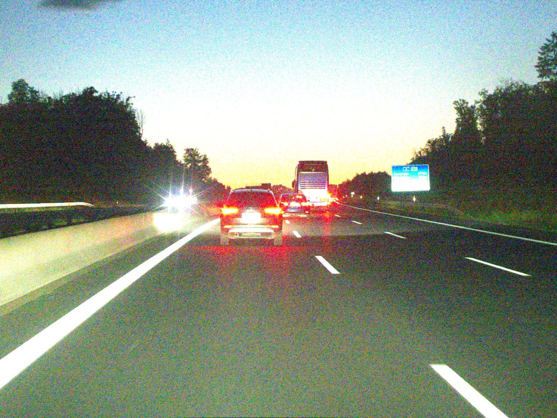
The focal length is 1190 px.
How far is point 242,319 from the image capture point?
47.3ft

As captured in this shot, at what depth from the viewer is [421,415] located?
834 cm

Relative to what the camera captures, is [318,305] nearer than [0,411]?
No

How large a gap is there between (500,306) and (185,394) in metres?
8.27

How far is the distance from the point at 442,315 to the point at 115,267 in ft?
33.0

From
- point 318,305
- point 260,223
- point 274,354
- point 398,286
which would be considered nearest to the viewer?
point 274,354

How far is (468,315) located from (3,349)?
20.8ft

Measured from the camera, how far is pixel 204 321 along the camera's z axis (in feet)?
47.1

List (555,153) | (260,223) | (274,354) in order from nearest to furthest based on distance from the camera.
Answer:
(274,354) → (260,223) → (555,153)

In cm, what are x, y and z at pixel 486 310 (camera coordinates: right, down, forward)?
(273, 133, 1577)

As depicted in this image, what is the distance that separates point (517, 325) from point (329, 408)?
6070 millimetres

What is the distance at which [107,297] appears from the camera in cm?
1705

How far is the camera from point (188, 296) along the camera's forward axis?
57.1 ft

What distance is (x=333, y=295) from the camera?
700 inches

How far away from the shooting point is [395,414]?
8412mm

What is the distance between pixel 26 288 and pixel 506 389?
8.96 metres

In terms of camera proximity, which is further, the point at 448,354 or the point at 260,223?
the point at 260,223

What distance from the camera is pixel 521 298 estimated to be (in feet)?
57.8

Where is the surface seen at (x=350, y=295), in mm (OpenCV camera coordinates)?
(1073, 1282, 17756)

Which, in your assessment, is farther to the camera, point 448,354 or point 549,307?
point 549,307

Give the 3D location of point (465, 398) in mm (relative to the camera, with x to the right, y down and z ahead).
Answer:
(1400, 1411, 8981)

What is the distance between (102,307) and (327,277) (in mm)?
6897

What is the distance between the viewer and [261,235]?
103 feet
